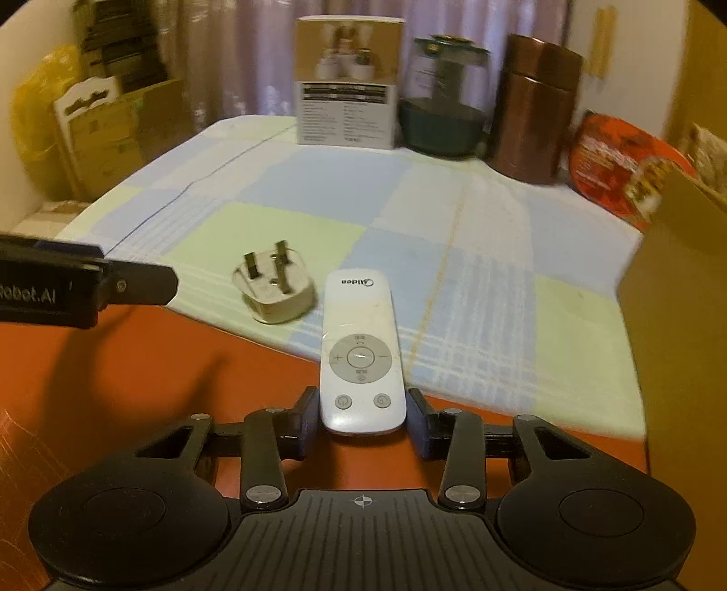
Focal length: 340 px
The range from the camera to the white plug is 20 centimeters.
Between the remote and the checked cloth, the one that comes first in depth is the remote.
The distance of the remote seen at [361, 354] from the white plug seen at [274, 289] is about 8 centimeters.
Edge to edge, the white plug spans 4 centimeters.
